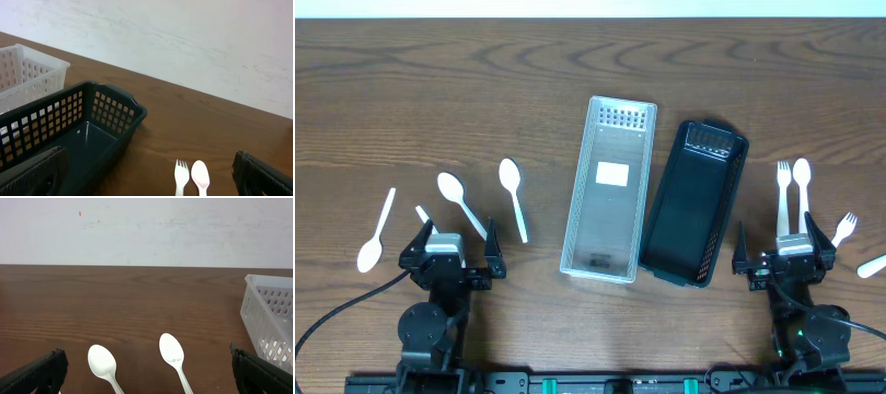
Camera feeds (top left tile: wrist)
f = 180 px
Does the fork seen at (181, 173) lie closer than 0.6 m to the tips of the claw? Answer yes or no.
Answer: Yes
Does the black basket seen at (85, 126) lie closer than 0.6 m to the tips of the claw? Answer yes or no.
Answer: Yes
